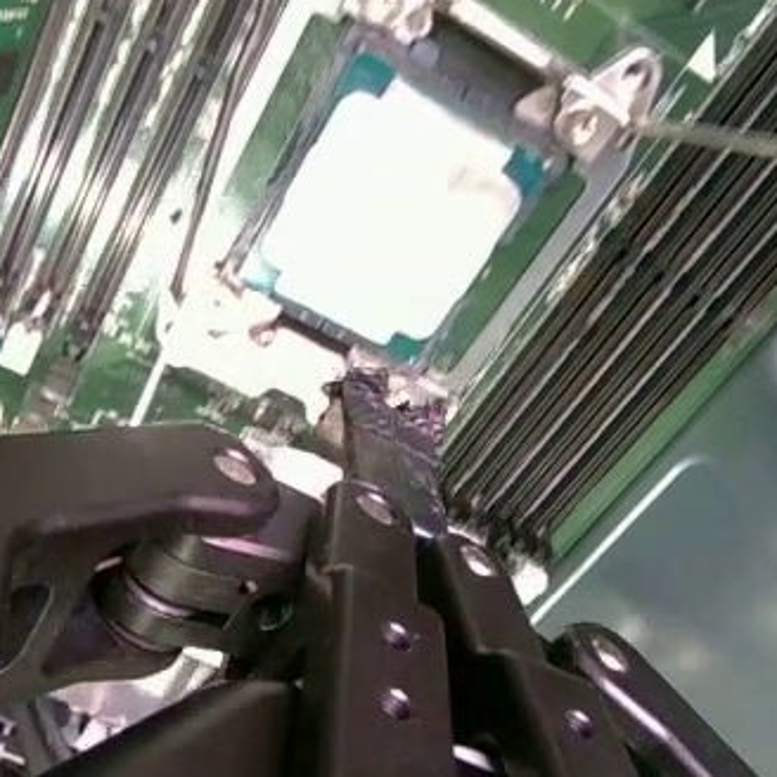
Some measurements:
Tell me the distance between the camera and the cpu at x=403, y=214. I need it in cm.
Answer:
19.3
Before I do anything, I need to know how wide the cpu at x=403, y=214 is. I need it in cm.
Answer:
4.3
